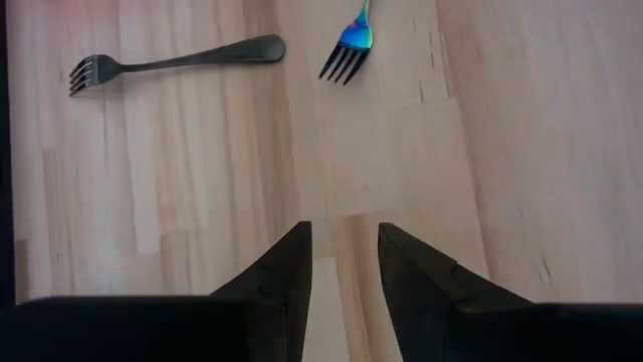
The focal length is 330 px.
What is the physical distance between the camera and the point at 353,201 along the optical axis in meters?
0.219

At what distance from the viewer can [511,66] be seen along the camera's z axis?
0.659ft

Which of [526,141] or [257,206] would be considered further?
[257,206]

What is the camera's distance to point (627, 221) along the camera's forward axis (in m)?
0.180

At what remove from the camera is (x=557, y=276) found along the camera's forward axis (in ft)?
0.612

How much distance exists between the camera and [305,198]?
22.7 centimetres

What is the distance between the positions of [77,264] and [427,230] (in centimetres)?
28.4

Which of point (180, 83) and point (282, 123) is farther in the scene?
point (180, 83)

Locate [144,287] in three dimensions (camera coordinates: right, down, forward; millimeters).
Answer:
(-142, 81, 254)

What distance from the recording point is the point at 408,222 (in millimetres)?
209

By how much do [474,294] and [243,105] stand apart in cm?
21.8

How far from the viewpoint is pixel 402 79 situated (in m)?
0.217

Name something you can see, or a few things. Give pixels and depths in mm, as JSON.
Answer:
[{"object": "blue fork", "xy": [350, 45], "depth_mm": 223}, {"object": "dark fork", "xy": [172, 61], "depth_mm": 259}]

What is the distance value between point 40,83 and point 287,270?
1.180 feet

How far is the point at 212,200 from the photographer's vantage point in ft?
0.804

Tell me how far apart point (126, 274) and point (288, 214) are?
14.7 cm

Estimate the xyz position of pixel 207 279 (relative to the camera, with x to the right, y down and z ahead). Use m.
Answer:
(-0.086, 0.071, 0.241)

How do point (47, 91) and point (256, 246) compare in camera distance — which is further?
point (47, 91)
